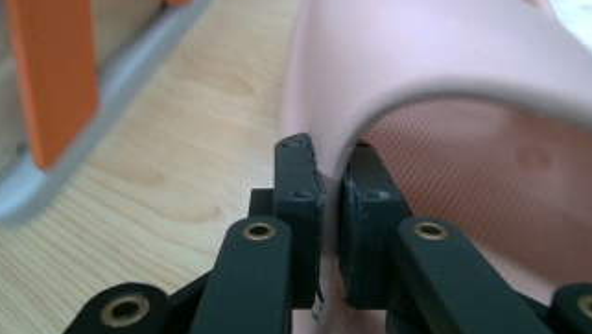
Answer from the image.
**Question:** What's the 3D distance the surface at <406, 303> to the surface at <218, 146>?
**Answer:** My estimate is 12.6 cm.

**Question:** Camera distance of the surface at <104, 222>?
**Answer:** Looks like 17.4 cm.

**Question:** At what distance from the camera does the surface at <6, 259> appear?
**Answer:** About 17.3 cm.

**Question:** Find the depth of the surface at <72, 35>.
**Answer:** It's 15.8 cm away.

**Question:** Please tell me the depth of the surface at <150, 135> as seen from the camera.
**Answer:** The camera is 19.1 cm from the surface at <150, 135>.

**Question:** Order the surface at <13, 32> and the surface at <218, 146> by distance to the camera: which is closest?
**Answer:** The surface at <13, 32>, I think.

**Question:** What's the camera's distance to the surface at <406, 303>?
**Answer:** It's 7.4 cm away.

